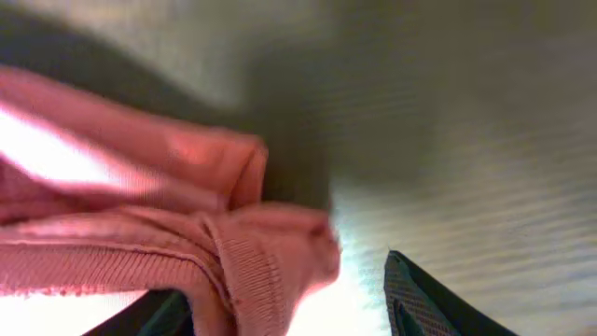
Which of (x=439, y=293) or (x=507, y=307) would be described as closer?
(x=439, y=293)

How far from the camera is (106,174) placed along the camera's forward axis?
11.8 centimetres

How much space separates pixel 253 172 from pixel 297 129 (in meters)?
0.026

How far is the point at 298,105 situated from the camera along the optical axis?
130 millimetres

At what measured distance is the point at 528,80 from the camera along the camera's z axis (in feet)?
0.426

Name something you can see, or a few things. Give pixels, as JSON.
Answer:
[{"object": "hem", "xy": [252, 270]}]

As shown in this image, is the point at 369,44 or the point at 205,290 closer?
the point at 205,290

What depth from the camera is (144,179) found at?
121 mm

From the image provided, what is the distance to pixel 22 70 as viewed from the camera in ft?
0.411

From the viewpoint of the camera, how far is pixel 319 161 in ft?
0.436

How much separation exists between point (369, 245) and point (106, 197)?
11.4cm

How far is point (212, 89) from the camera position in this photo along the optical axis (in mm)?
128

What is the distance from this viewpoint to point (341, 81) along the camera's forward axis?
0.129 meters

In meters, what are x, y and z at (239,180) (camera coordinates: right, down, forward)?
(-0.024, 0.006, 0.128)

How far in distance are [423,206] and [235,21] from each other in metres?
0.115

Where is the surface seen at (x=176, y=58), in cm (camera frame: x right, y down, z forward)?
(-5.0, -4.5, 12.6)

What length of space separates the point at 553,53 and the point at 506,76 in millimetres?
21

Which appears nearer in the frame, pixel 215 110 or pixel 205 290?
pixel 205 290
